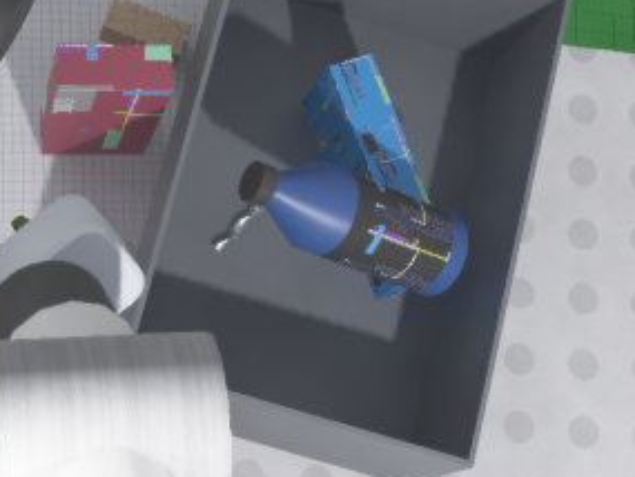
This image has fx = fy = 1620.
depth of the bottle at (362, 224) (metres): 1.15
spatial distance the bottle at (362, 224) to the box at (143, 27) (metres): 0.29
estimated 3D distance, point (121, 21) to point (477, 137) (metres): 0.32
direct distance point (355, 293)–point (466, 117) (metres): 0.19
